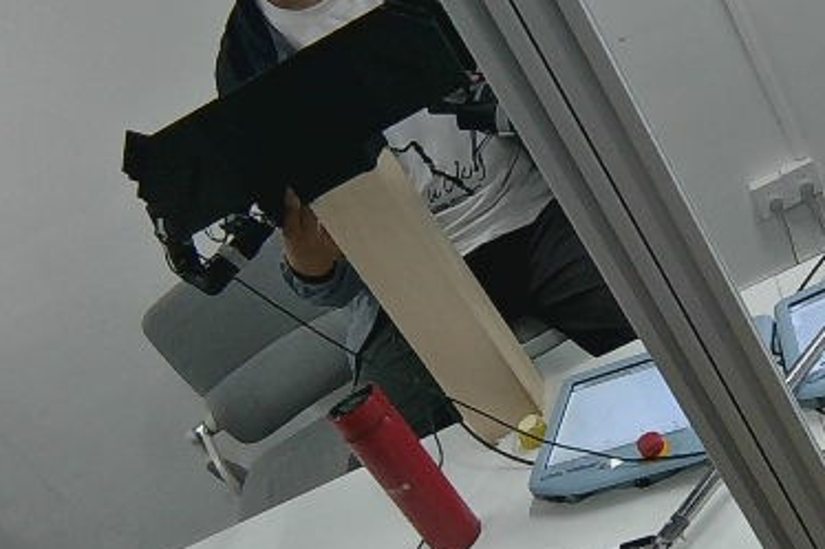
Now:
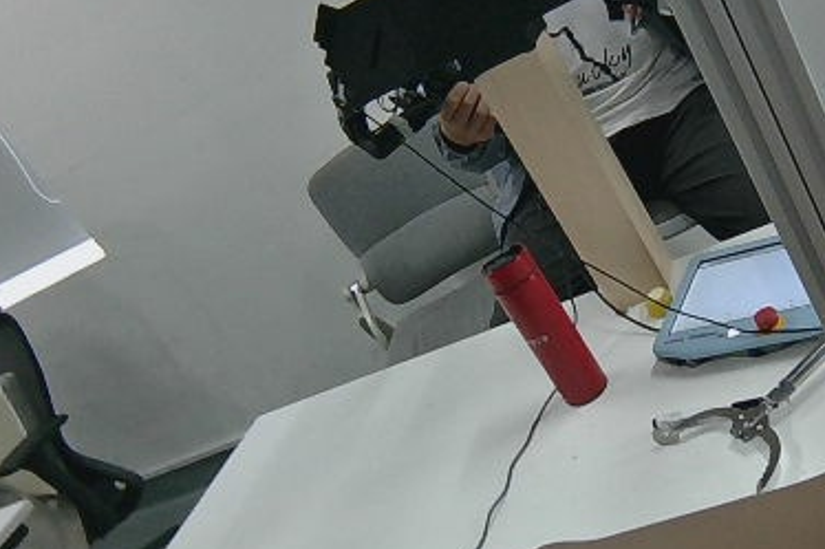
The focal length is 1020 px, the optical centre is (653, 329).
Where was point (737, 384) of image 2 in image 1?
[625, 521]
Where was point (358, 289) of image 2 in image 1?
[204, 431]
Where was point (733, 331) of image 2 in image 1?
[614, 461]
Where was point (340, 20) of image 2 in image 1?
[152, 148]
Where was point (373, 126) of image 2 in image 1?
[204, 259]
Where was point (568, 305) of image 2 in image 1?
[430, 441]
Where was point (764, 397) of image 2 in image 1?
[655, 536]
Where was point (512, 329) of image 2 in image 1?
[370, 476]
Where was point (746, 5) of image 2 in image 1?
[602, 119]
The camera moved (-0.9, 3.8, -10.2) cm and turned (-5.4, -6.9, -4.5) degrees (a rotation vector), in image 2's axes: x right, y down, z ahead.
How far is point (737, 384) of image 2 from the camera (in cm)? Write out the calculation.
In image 1: (625, 521)
Lens distortion: small
With the camera's turn undone = (625, 521) rotated by (5.4, 6.9, 4.5) degrees = (737, 425)
Parallax in y = 425 - 384 = 41 px
Pixels from centre = 425 - 329 = 96 px
Depth = (focal length * move down - pixels from centre * move ahead) / parallax = (1020 * 3.8 - 96 * (-10.2)) / 41 = (3876 - (-979.2)) / 41 = 4855.2 / 41 = 118.4 cm
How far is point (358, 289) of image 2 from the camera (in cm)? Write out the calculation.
In image 1: (204, 431)
Lens distortion: small
With the camera's turn undone = (204, 431) rotated by (5.4, 6.9, 4.5) degrees = (343, 303)
Parallax in x = 343 - 358 = -15 px
Pixels from centre = 343 - 653 = -310 px
Depth = (focal length * move right - pixels from centre * move ahead) / parallax = (1020 * (-0.9) - (-310) * (-10.2)) / (-15) = (-918 - 3162) / (-15) = -4080 / (-15) = 272.0 cm
